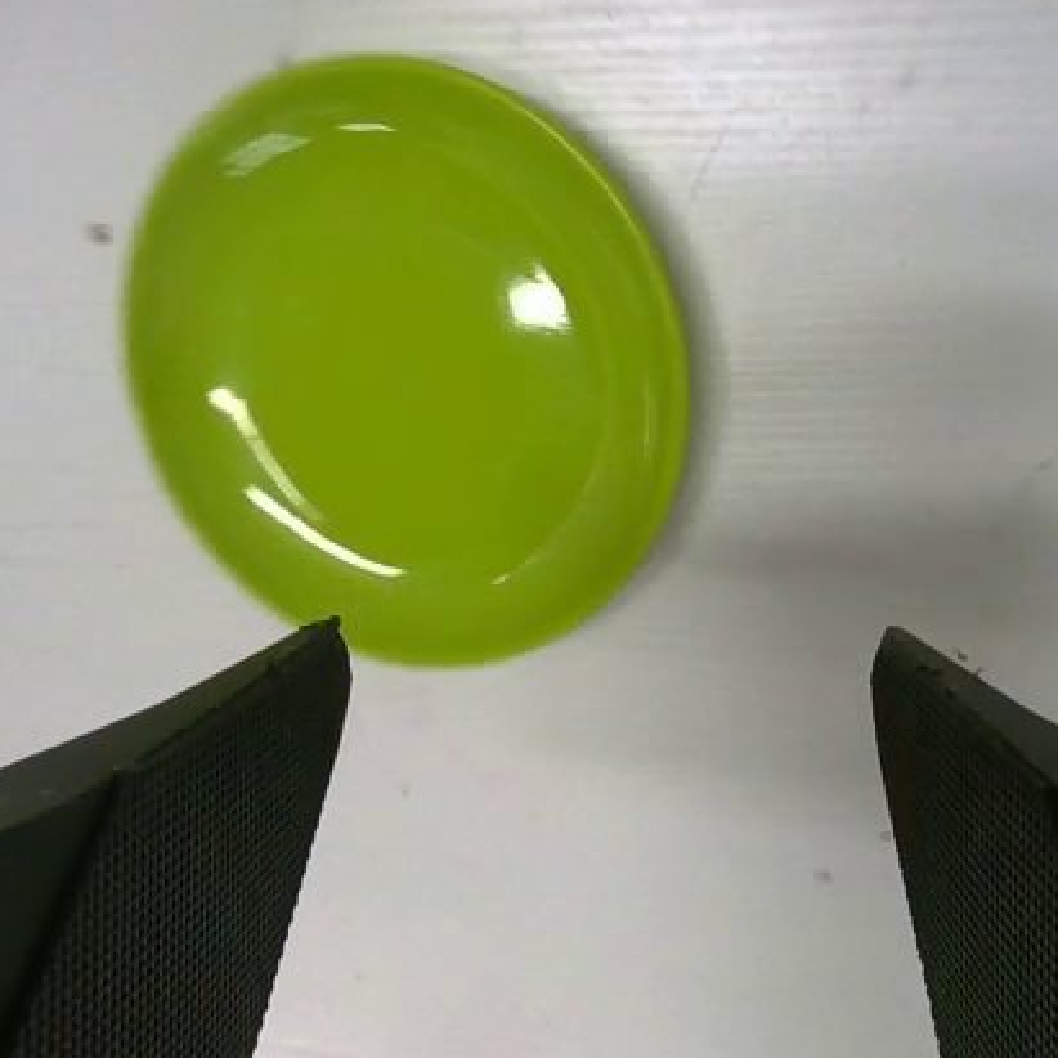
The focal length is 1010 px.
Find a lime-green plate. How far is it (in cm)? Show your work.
Pixel: (410, 366)
Endpoints: (406, 60), (406, 660)
Size in pixels = 660 − 60 = 600 px
Real size ≈ 15.1 cm
Depth = focal length × real size / size in pixels = 1010 × 15.1 / 600 = 25.4 cm
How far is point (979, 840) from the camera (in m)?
0.100
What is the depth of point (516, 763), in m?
0.294
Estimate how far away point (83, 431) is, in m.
0.293
